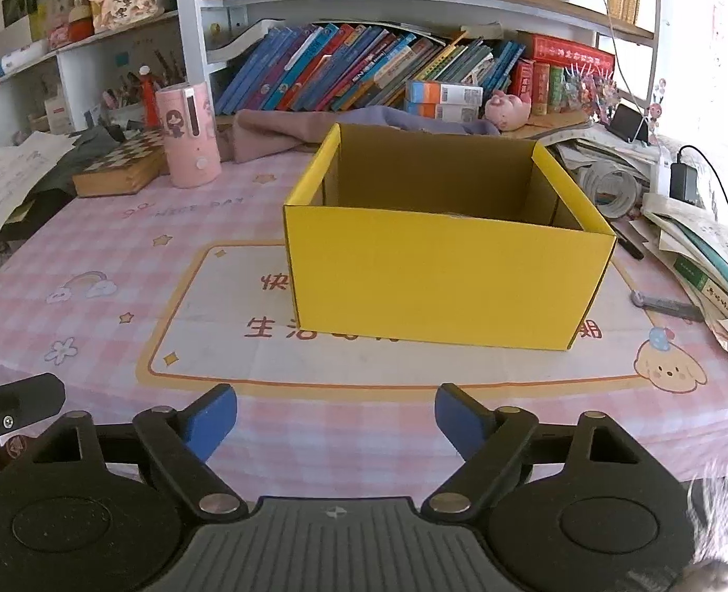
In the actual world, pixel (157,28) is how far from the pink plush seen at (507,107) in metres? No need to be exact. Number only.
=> 0.93
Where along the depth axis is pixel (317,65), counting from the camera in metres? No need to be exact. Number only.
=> 0.69
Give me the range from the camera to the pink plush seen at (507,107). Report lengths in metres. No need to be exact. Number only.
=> 0.64
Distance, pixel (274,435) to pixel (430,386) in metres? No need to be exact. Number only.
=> 0.12
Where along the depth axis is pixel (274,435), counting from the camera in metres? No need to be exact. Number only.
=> 0.25
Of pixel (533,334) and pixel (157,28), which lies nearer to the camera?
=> pixel (533,334)
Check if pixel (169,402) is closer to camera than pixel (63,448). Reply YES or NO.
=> NO
